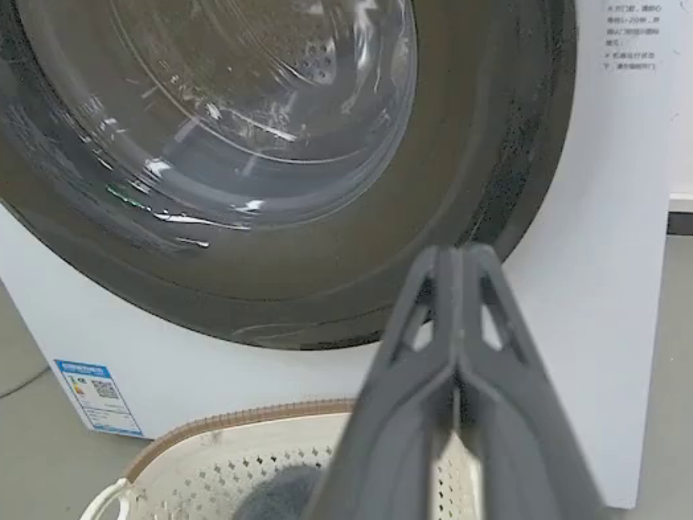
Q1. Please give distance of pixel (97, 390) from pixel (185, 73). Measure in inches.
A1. 15.2 inches

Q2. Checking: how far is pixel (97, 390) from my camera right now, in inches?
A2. About 29.3 inches.

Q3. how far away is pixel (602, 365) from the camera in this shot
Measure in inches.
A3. The camera is 19.2 inches from pixel (602, 365).

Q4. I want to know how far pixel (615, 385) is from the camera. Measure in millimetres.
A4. I'd estimate 493 millimetres.

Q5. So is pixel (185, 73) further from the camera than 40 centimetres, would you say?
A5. Yes

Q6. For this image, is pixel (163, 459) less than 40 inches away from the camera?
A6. Yes

